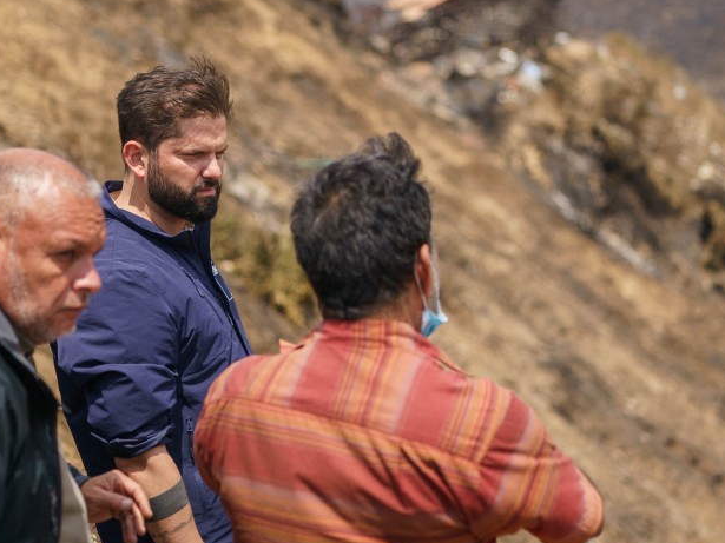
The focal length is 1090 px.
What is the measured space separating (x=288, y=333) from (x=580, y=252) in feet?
26.1

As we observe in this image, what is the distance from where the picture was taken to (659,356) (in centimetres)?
1413

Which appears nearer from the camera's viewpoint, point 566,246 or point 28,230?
point 28,230

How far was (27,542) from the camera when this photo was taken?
1.74m

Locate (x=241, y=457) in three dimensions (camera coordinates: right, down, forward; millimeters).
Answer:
(-224, 342, 2002)

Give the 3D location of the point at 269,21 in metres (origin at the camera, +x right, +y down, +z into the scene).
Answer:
(-1.49, -3.99, 17.28)

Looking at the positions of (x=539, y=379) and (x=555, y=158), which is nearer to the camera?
(x=539, y=379)

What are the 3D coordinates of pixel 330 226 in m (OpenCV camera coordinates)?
(-0.06, -0.08, 1.97)

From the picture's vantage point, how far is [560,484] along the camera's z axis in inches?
74.0

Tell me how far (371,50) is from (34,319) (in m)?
19.7

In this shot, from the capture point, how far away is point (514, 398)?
193 centimetres

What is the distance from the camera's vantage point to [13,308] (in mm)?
1819

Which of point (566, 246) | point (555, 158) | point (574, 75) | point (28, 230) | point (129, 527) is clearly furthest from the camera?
point (574, 75)

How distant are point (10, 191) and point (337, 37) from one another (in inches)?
736

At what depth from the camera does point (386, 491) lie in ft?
6.21

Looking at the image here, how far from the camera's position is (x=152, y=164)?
280 cm

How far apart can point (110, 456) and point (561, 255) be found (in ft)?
45.1

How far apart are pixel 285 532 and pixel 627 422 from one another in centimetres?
1043

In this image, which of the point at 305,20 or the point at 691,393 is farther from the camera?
the point at 305,20

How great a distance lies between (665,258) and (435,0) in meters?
9.95

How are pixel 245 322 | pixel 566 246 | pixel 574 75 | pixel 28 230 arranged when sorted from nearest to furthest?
pixel 28 230 → pixel 245 322 → pixel 566 246 → pixel 574 75

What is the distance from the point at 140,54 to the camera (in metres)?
14.0

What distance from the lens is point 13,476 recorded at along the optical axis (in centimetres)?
170
